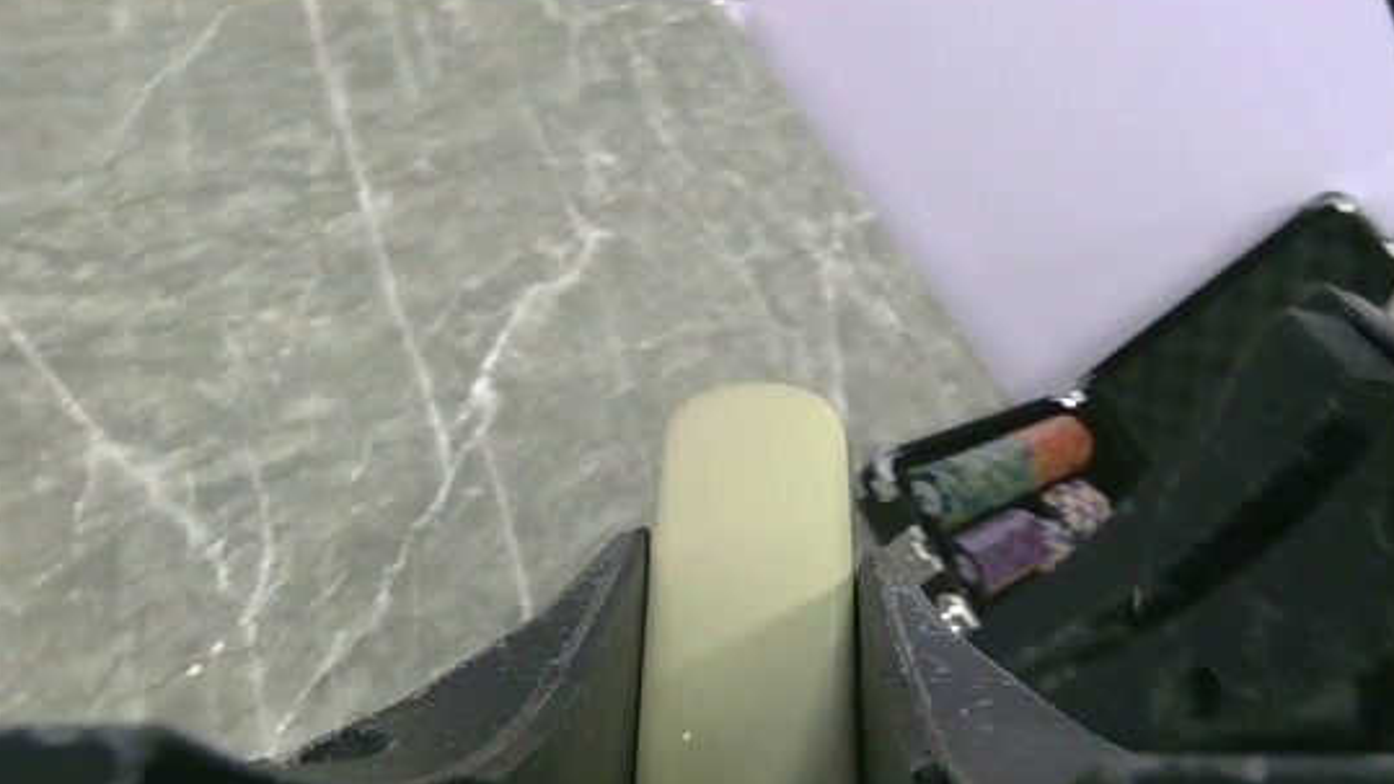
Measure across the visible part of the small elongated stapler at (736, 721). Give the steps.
Real size ≈ 2.6 cm
Endpoints: (640, 721), (852, 721)
Size in pixels = 852 − 640 = 212 px
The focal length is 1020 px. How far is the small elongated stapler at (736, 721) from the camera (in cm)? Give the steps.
Depth = focal length × real size / size in pixels = 1020 × 2.6 / 212 = 12.5 cm
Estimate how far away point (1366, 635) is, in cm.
11.3
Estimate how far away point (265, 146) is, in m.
0.485
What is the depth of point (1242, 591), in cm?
12.9
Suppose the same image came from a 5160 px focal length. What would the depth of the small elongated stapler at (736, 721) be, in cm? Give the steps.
Depth = focal length × real size / size in pixels = 5160 × 2.6 / 212 = 63.3 cm
